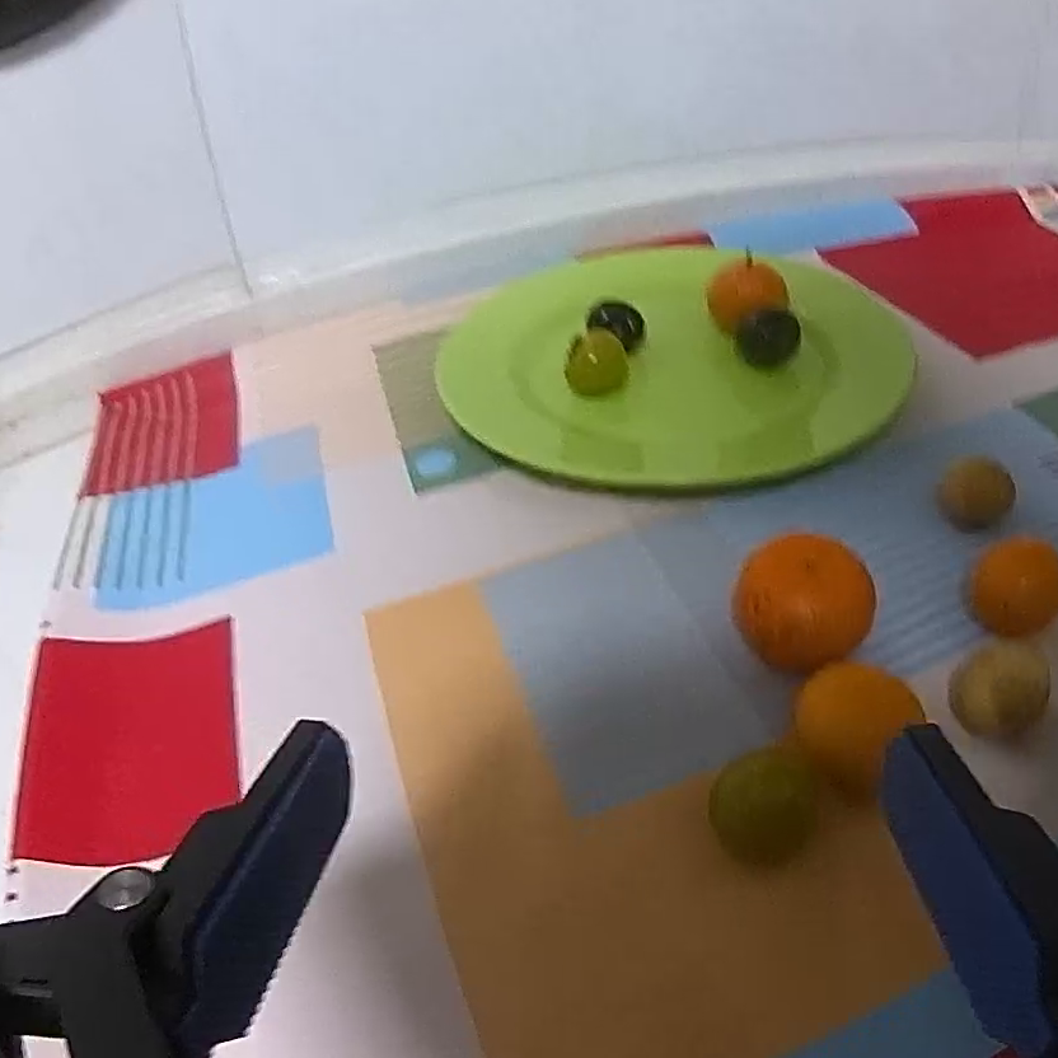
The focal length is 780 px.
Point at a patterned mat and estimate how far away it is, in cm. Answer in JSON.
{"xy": [626, 958], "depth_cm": 16.6}
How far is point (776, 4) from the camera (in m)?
0.405
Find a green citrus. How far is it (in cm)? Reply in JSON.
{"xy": [762, 805], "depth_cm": 17.4}
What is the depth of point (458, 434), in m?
0.342
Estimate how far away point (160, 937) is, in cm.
6.4
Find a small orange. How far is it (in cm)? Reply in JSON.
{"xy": [855, 722], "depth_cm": 18.4}
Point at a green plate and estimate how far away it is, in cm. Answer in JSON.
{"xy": [677, 379], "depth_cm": 35.4}
